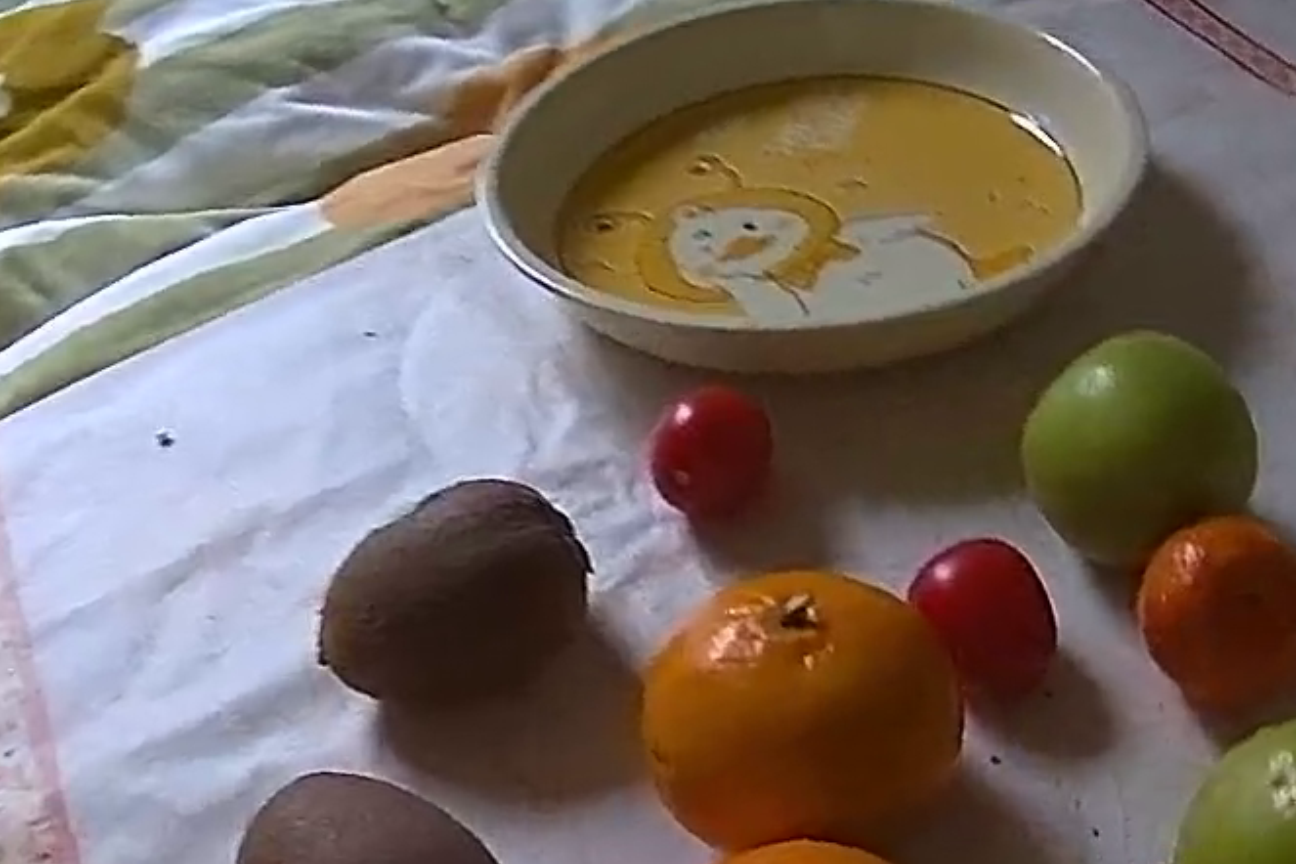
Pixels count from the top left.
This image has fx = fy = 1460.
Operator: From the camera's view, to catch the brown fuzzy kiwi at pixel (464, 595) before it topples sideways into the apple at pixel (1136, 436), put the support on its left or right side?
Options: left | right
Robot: right
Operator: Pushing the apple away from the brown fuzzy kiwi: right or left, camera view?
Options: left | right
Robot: right
